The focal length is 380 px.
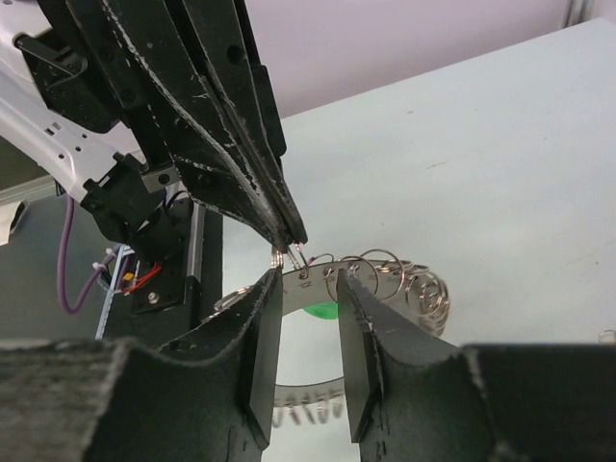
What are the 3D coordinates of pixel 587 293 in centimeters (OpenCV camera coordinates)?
(26.0, 5.6, 35.1)

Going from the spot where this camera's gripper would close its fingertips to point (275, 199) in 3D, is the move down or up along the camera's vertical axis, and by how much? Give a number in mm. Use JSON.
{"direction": "up", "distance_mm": 30}

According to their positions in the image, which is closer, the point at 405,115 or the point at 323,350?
the point at 323,350

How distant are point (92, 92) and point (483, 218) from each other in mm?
402

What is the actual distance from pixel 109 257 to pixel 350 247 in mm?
361

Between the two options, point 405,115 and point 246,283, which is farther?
point 405,115

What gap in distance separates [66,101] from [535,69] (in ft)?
2.12

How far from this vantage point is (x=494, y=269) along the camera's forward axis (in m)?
0.39

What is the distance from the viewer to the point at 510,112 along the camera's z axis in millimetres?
545

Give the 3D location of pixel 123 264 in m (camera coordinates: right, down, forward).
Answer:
(-0.276, 0.045, 0.546)

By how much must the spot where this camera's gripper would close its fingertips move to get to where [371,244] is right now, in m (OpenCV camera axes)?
(0.072, -0.003, 0.306)

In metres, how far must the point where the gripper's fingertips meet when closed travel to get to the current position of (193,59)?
0.10

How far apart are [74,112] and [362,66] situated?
546 millimetres

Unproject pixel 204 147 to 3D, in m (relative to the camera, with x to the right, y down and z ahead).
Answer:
(-0.050, -0.040, 0.174)

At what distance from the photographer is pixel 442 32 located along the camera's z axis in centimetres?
67.1

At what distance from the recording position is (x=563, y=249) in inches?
15.21

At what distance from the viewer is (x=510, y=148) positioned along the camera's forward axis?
49.8 cm

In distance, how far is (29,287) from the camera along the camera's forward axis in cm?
57.4

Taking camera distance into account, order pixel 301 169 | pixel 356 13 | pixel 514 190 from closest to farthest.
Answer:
pixel 514 190, pixel 301 169, pixel 356 13

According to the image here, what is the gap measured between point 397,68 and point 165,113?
0.64 meters

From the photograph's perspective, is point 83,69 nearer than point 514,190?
Yes

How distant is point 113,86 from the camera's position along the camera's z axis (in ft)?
0.53

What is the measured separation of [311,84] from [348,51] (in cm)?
8.8

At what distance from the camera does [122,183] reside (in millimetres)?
425

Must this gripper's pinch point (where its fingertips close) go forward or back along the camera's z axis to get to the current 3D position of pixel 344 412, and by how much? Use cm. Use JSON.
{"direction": "forward", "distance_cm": 19.2}

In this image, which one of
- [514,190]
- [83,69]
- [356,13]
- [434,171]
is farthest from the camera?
[356,13]

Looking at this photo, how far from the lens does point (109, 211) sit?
1.390 ft
